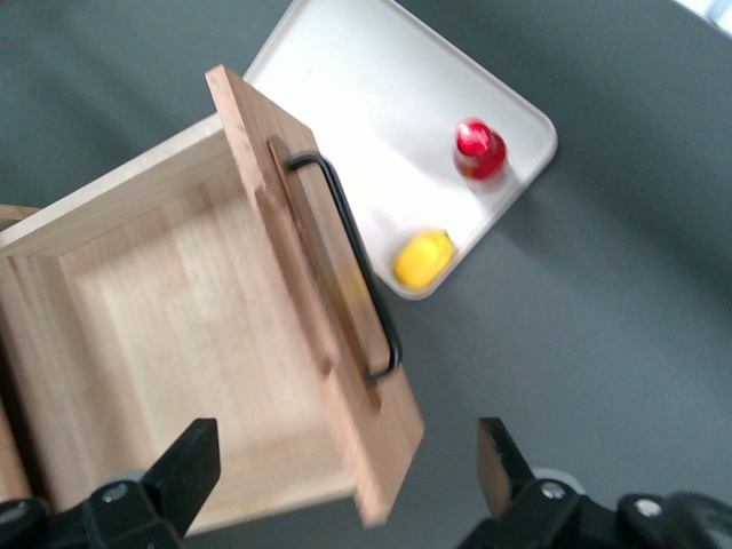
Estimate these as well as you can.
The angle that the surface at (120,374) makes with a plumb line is 86°.
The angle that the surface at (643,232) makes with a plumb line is 90°.
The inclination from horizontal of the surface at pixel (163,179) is 82°.
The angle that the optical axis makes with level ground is 73°.
